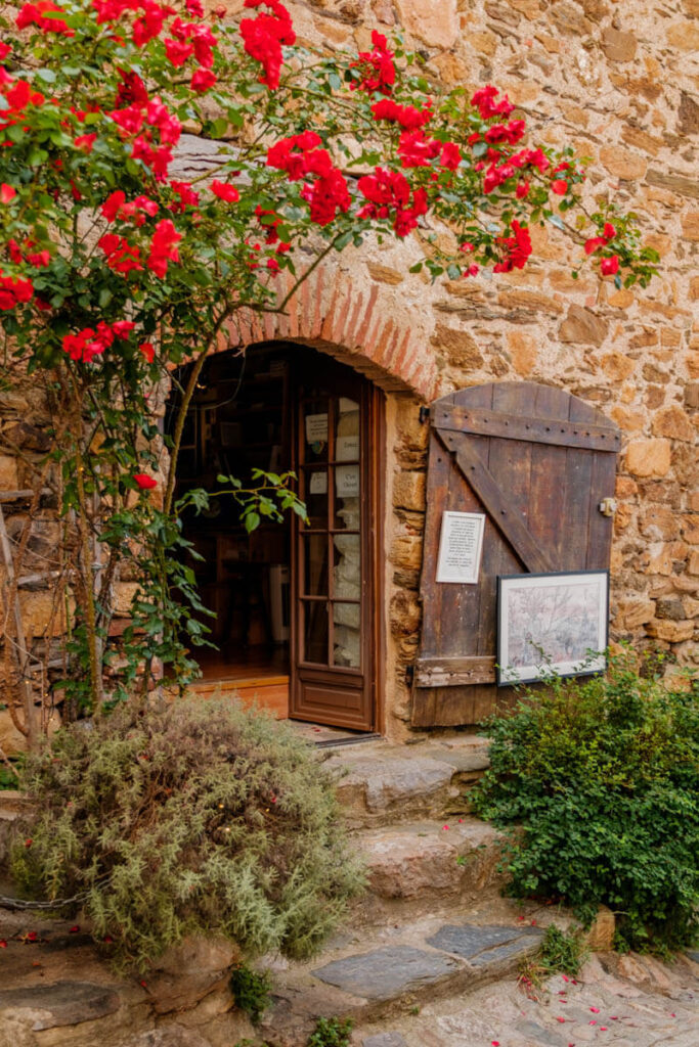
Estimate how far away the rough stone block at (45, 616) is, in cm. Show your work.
Edge pixels: (42, 591), (42, 636)
True size ≈ 15.6 cm
Size in pixels = 636 − 591 = 45 px
Focal length ≈ 1000 px
Distance from the camera = focal length × true size ÷ size in pixels = 1000 × 15.6 ÷ 45 = 346.7 cm
